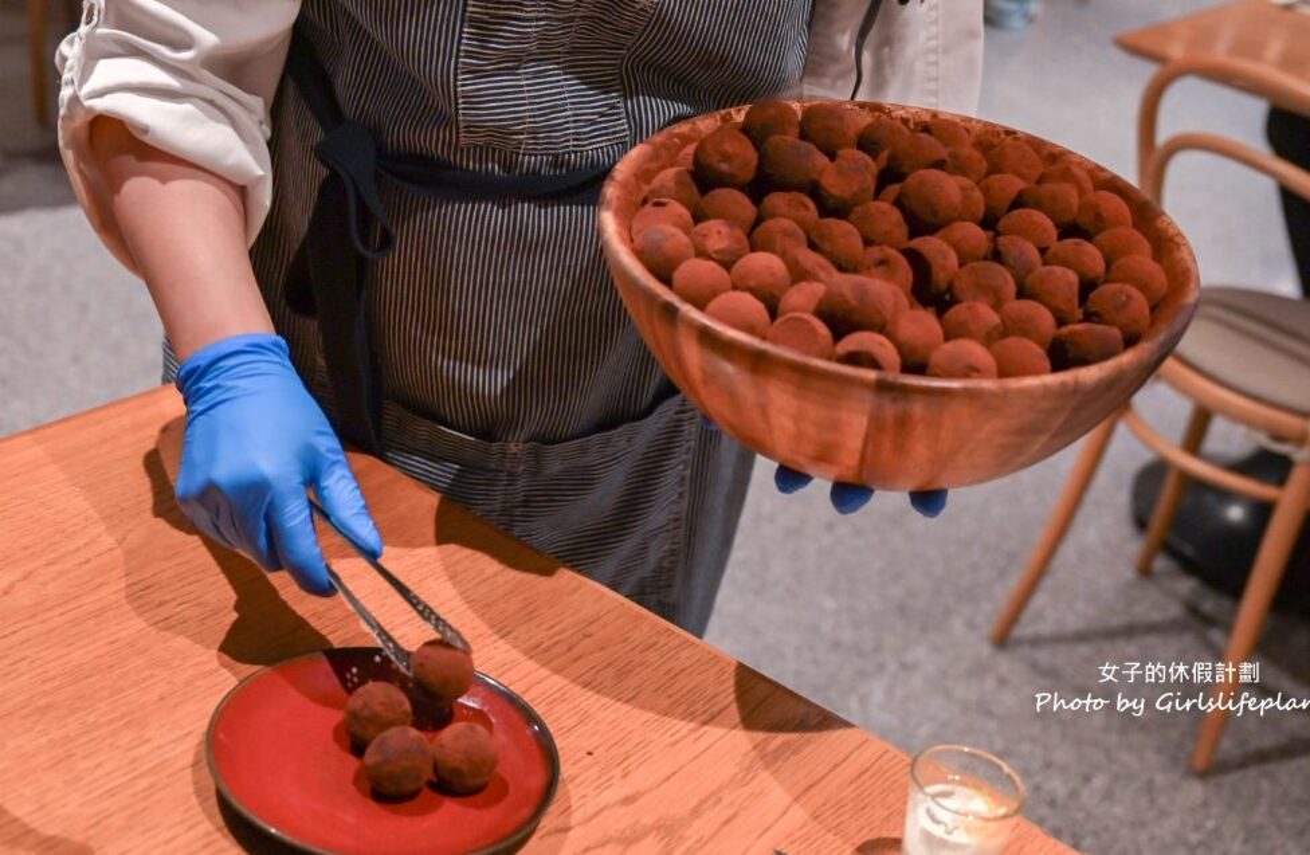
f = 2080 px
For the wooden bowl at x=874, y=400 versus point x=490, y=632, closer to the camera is the wooden bowl at x=874, y=400.
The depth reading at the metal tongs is one hundred eighteen centimetres.
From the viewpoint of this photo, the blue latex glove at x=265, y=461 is one hundred twenty-one centimetres away.
